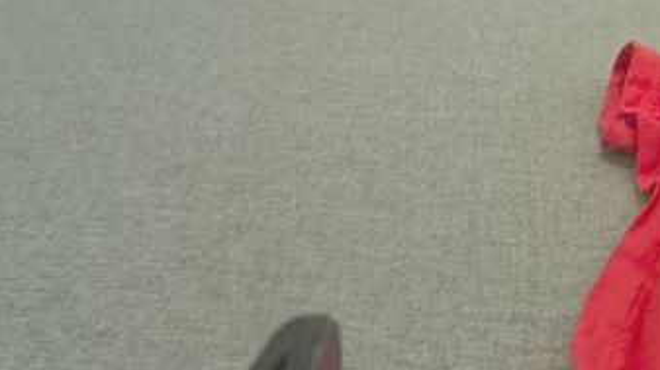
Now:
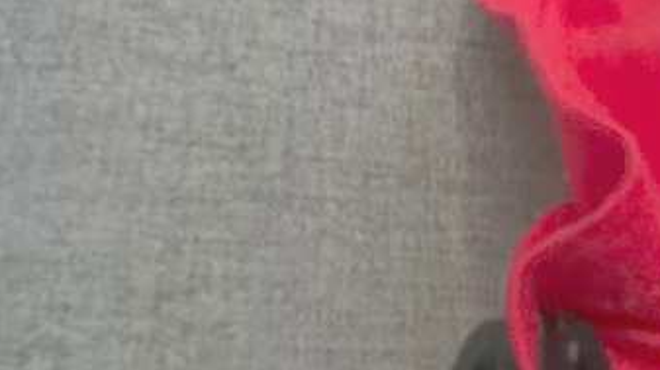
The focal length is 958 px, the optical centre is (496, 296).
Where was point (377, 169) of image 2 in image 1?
out of view
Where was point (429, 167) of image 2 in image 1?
out of view
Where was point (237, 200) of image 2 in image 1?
out of view
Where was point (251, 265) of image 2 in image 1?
out of view
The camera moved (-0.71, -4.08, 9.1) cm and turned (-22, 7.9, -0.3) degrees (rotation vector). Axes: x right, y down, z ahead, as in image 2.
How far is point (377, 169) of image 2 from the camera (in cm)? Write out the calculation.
Match in image 1: out of view, so can't triangulate
Depth by eye: about 13.4 cm
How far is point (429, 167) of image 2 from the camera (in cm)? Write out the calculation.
Match in image 1: out of view, so can't triangulate
Depth by eye: about 13.6 cm
